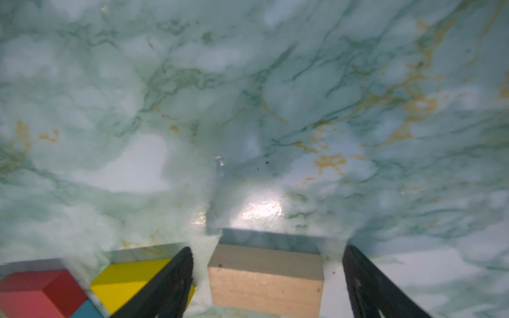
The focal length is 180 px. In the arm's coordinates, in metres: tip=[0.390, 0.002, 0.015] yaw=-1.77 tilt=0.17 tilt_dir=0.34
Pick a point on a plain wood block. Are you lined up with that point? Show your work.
Plain wood block: at (265, 278)
Going straight down, the gripper lands at: (265, 257)
Gap right in the image ≈ 0.001 m
Gap up in the image ≈ -0.005 m
Image right, in the arm's axes = (cos(yaw), sin(yaw)) = (cos(-1.77), sin(-1.77)) = (-0.198, -0.980)
Image up, in the arm's axes = (-sin(yaw), cos(yaw)) = (0.980, -0.198)
Move = gap right · image right + gap up · image up = 0.001 · (-0.198, -0.980) + (-0.005) · (0.980, -0.198) = (-0.005, 0.000) m
Goal = tip + move = (0.390, 0.002) + (-0.005, 0.000) = (0.385, 0.002) m
Distance to move = √((-0.005)² + 0.000²) = 0.005 m
Lined up (within 0.02 m)? 0.005 < 0.02, so yes
